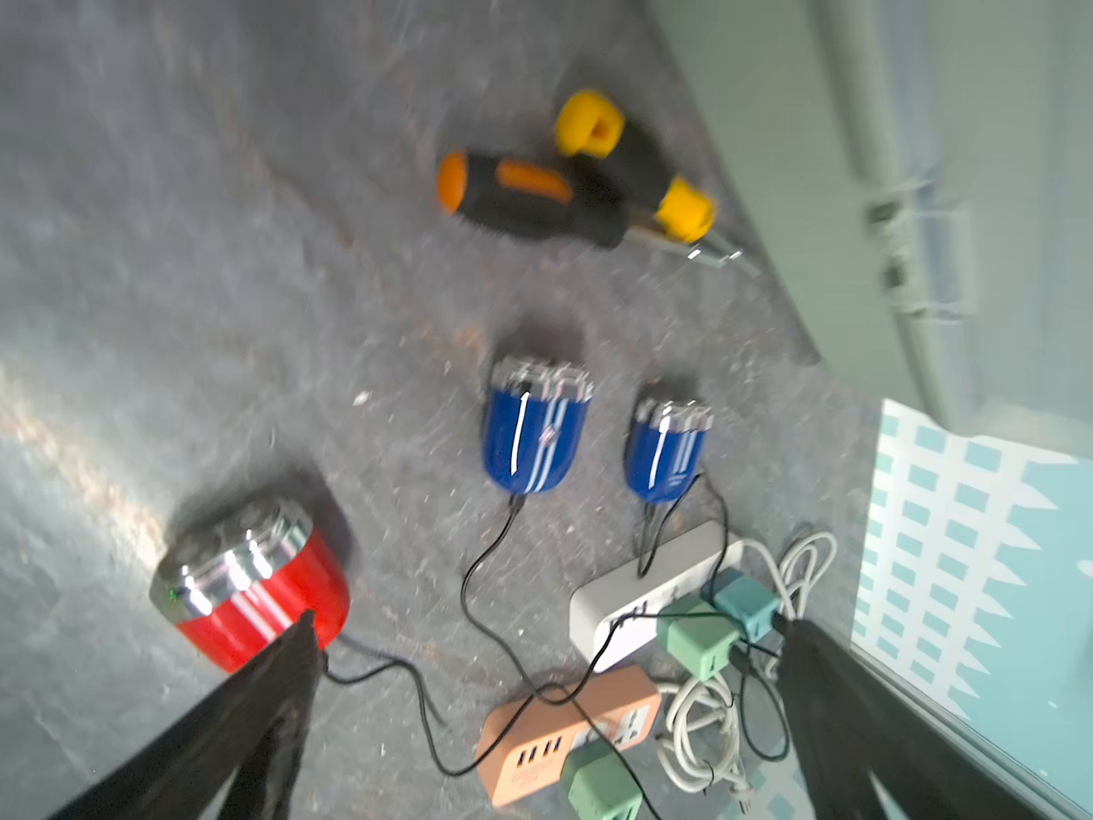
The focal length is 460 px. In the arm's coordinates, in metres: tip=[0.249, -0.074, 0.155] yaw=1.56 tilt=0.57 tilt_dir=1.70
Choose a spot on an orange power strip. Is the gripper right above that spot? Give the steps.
Orange power strip: at (621, 698)
Spot straight below the gripper: (374, 401)
Gap right in the picture ≈ 0.151 m
Gap up in the picture ≈ -0.271 m
Picture right, in the arm's axes = (cos(yaw), sin(yaw)) = (cos(1.56), sin(1.56)) = (0.011, 1.000)
Picture up, in the arm's axes = (-sin(yaw), cos(yaw)) = (-1.000, 0.011)
Move = gap right · picture right + gap up · picture up = 0.151 · (0.011, 1.000) + (-0.271) · (-1.000, 0.011) = (0.273, 0.148) m
Goal = tip + move = (0.249, -0.074) + (0.273, 0.148) = (0.522, 0.074) m
Distance to move = √(0.273² + 0.148²) = 0.311 m
Lined up (within 0.02 m)? 0.311 ≥ 0.02, so no
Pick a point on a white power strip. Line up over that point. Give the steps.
White power strip: at (621, 593)
Spot straight below the gripper: (374, 401)
Gap right in the picture ≈ 0.146 m
Gap up in the picture ≈ -0.167 m
Picture right, in the arm's axes = (cos(yaw), sin(yaw)) = (cos(1.56), sin(1.56)) = (0.011, 1.000)
Picture up, in the arm's axes = (-sin(yaw), cos(yaw)) = (-1.000, 0.011)
Move = gap right · picture right + gap up · picture up = 0.146 · (0.011, 1.000) + (-0.167) · (-1.000, 0.011) = (0.169, 0.144) m
Goal = tip + move = (0.249, -0.074) + (0.169, 0.144) = (0.418, 0.070) m
Distance to move = √(0.169² + 0.144²) = 0.222 m
Already lined up (within 0.02 m)? 0.222 ≥ 0.02, so no
